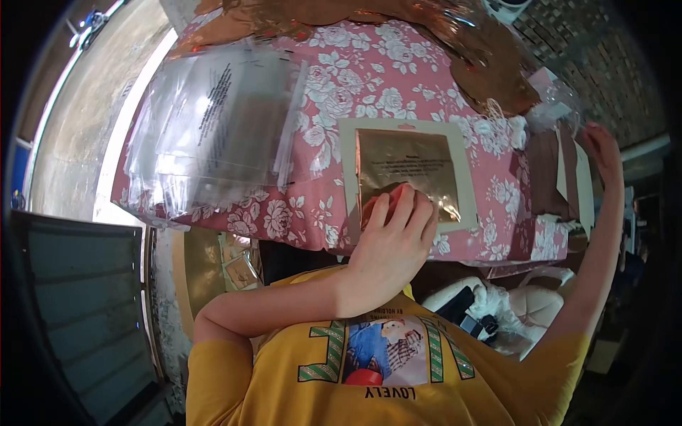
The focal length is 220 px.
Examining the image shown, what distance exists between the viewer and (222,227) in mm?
239

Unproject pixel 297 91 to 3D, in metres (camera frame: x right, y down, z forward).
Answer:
(-0.065, -0.158, 0.269)

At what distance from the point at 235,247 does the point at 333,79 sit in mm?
914

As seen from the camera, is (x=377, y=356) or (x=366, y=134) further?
(x=366, y=134)

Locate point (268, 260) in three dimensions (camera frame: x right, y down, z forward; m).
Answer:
(-0.418, 0.302, 1.130)

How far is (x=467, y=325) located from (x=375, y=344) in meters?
0.594

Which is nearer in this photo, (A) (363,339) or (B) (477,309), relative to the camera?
(A) (363,339)

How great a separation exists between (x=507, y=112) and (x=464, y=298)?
0.579 meters

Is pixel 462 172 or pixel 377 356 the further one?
pixel 462 172

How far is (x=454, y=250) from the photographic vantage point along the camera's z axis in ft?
0.909

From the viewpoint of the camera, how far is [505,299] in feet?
1.931

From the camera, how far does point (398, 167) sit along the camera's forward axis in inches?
10.78

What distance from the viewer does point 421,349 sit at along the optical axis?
18.1 cm

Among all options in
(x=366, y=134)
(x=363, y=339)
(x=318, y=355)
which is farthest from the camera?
(x=366, y=134)

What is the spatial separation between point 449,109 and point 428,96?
0.042 m

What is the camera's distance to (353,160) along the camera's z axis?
10.58 inches

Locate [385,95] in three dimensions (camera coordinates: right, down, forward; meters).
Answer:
(0.061, -0.164, 0.290)

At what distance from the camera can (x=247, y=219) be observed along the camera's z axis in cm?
24.5

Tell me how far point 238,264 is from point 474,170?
1.027 m

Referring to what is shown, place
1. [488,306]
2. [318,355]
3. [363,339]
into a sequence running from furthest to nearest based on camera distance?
[488,306], [363,339], [318,355]

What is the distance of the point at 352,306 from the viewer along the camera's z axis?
8.11 inches

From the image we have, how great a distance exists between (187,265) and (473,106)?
99.3 centimetres

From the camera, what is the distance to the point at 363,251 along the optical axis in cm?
21.3
